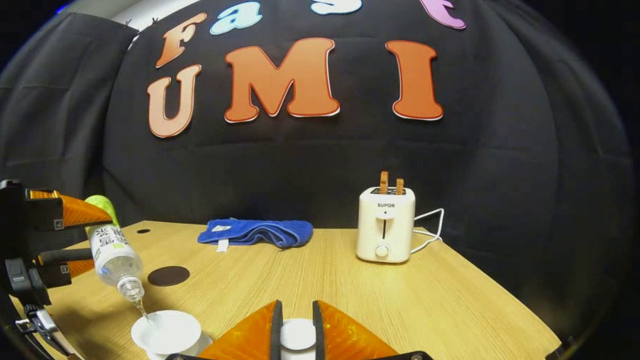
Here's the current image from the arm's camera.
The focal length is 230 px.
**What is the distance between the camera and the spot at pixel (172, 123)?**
Around 0.663 m.

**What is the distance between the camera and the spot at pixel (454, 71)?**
Around 0.506 m.

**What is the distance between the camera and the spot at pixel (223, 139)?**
Around 0.660 m.

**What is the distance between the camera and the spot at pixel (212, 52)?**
Around 0.614 m.

